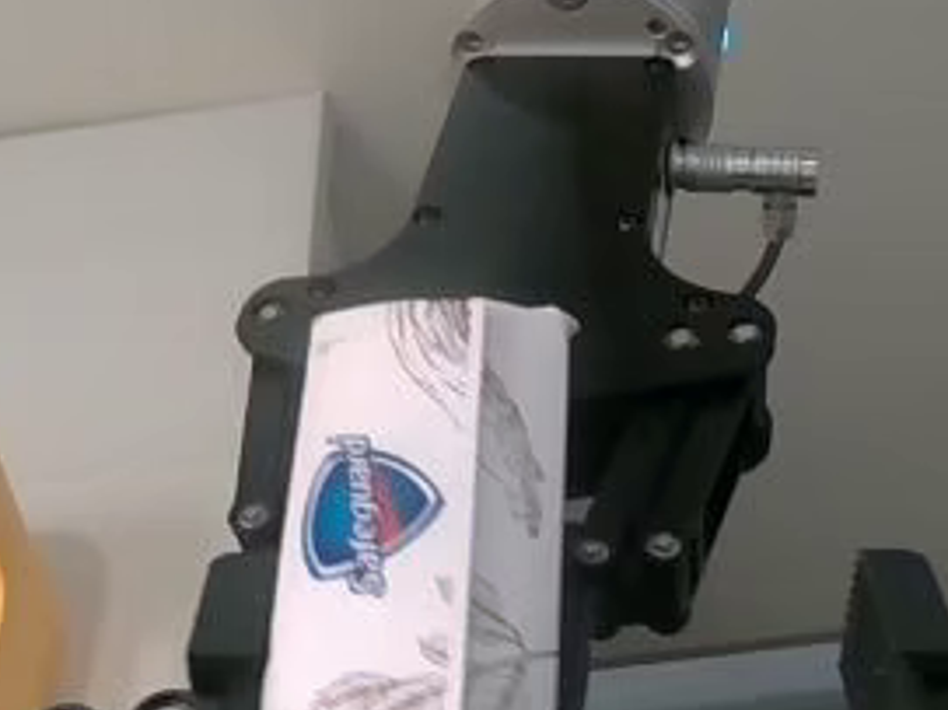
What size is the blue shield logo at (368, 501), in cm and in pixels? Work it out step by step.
True size ≈ 1.4 cm
Endpoints: (322, 575), (395, 459)
Size in pixels = √((395 - 322)² + (575 - 459)²) = 137 px
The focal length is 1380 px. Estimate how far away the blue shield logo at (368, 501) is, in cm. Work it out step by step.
Distance = focal length × true size / size in pixels = 1380 × 1.4 / 137 = 14.1 cm
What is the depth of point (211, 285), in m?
0.745
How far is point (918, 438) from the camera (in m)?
1.238
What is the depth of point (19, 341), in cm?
73.1
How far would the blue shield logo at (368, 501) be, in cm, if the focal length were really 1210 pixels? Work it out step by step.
Distance = focal length × true size / size in pixels = 1210 × 1.4 / 137 = 12.4 cm
